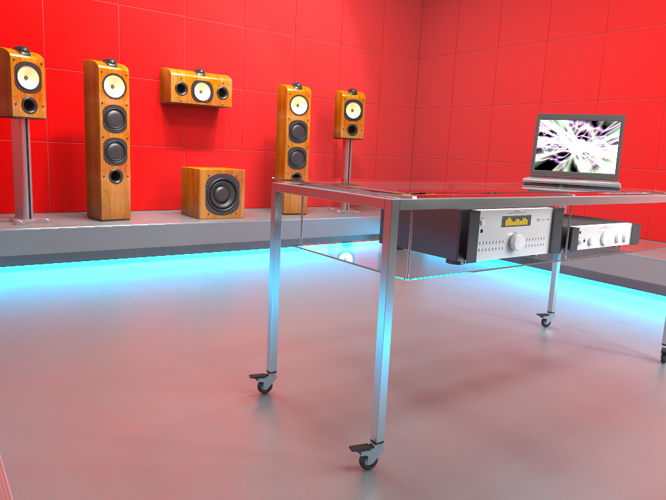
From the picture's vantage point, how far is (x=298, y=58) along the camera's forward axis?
5.09m

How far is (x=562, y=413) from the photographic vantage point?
5.96 ft

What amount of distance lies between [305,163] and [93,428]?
3.34 m

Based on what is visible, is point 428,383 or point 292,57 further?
point 292,57

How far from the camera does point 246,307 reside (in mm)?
2841

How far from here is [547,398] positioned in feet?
6.30

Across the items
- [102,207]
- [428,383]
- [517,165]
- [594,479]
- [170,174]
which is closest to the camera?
[594,479]

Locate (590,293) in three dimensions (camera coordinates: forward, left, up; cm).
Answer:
(349, -156, -27)

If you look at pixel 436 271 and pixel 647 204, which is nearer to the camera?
pixel 436 271

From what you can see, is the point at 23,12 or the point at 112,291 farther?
the point at 23,12

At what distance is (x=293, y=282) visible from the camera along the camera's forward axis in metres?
3.43

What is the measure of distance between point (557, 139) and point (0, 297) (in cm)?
268

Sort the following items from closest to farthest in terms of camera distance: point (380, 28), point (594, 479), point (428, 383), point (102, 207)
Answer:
1. point (594, 479)
2. point (428, 383)
3. point (102, 207)
4. point (380, 28)

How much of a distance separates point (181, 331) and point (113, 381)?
547 mm

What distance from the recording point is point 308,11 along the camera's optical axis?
5079mm

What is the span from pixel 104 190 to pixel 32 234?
57cm

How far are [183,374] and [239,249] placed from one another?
246 centimetres

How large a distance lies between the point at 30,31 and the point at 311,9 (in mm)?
2300

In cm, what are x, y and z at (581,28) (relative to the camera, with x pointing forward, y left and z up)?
(449, -193, 172)

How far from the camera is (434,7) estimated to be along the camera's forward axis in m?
5.70

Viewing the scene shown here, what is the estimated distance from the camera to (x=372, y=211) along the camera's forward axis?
5315 millimetres

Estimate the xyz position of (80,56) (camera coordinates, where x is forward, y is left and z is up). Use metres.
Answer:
(4.07, 1.78, 1.37)

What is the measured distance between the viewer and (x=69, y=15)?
13.1 ft
